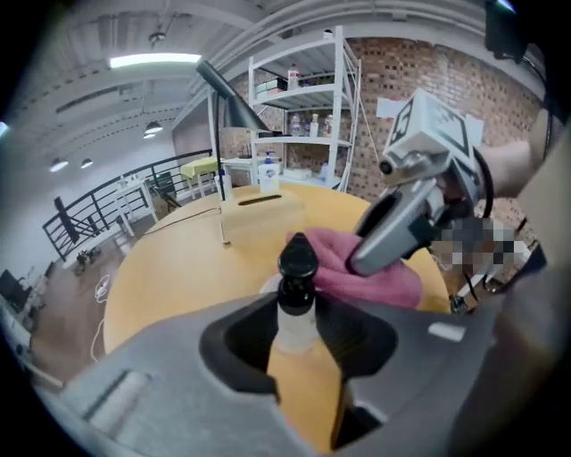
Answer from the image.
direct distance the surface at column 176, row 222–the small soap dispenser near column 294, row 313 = 531 millimeters
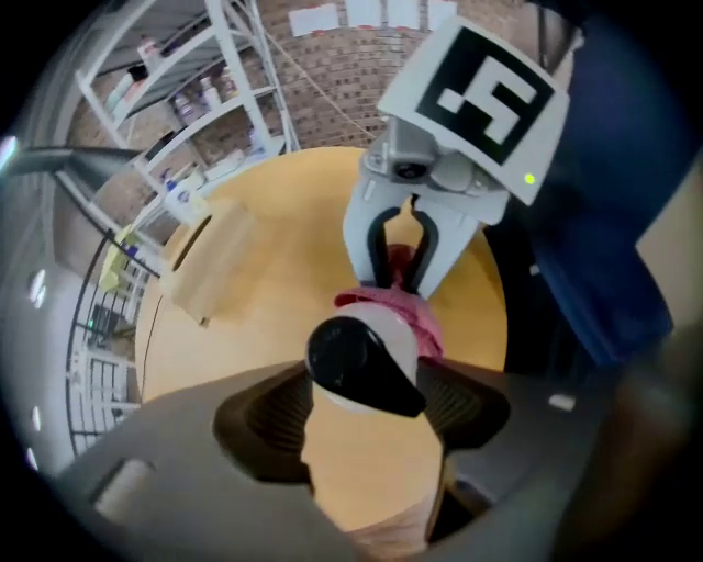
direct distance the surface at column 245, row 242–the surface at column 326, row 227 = 176 millimeters
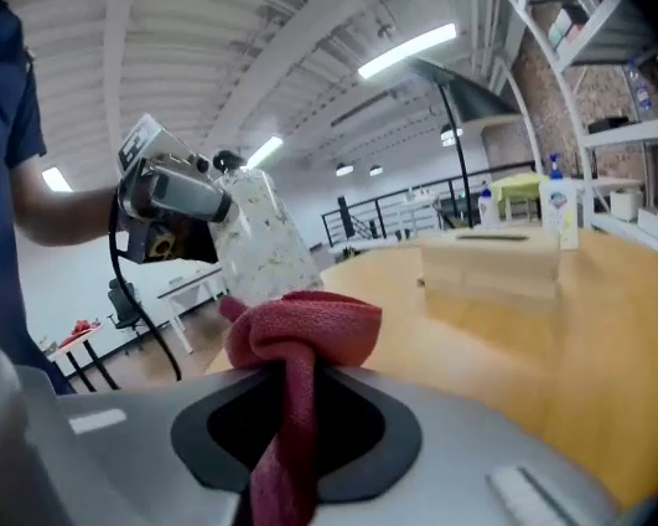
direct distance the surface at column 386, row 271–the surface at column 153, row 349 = 3204 millimeters
